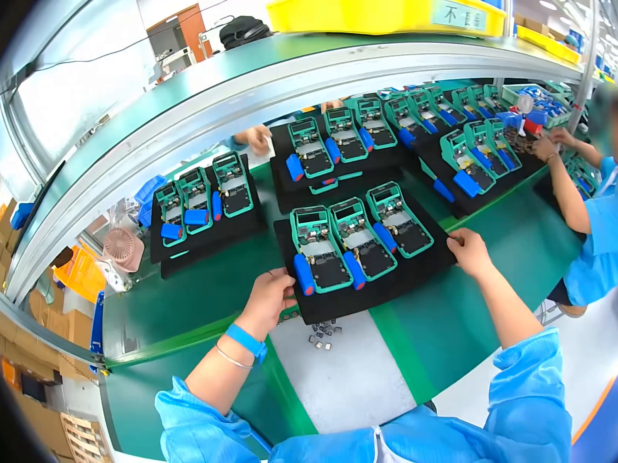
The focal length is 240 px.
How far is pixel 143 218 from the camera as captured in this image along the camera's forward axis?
66.4 centimetres

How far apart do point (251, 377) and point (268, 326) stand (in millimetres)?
166

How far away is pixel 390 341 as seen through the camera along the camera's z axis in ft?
1.25

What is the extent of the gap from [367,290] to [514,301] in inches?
10.63

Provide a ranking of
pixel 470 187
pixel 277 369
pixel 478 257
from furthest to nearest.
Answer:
pixel 470 187 → pixel 277 369 → pixel 478 257

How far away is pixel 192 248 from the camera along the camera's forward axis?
542 millimetres

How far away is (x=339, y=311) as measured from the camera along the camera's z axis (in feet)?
1.30

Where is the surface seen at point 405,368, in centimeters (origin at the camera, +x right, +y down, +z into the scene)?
(16.4, 24.8, 34.8)

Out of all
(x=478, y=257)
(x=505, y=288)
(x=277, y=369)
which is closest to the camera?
(x=505, y=288)

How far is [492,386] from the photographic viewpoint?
0.735ft

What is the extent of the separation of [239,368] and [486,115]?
1.08 meters

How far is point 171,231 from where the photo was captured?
1.717 feet

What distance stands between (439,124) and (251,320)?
0.76 meters

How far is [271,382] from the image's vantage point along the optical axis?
0.38 metres

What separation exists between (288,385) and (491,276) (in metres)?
0.41

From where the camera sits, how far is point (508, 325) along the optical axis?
258mm

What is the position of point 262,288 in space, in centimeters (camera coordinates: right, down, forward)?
(-7.3, 8.8, 35.6)

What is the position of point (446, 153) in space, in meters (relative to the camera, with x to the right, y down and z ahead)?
(0.334, -0.192, 0.489)

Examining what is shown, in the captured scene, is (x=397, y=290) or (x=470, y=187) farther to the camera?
(x=470, y=187)

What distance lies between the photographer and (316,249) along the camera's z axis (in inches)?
18.16

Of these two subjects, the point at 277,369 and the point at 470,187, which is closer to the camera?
the point at 277,369

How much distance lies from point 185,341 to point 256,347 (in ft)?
0.79

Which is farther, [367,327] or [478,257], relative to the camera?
[367,327]
